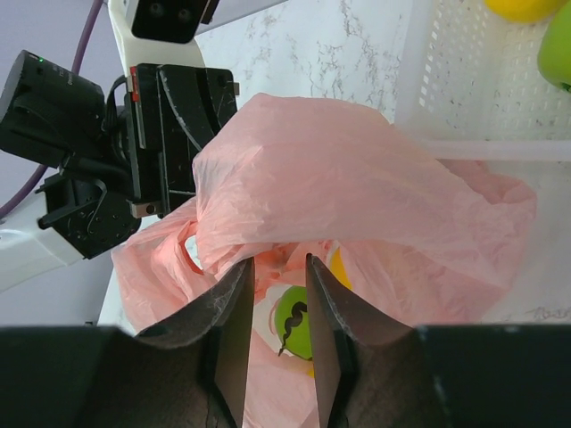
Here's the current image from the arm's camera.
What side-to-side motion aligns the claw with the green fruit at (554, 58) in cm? 20.6 to the right
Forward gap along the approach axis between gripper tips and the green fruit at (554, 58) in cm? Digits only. 17.5
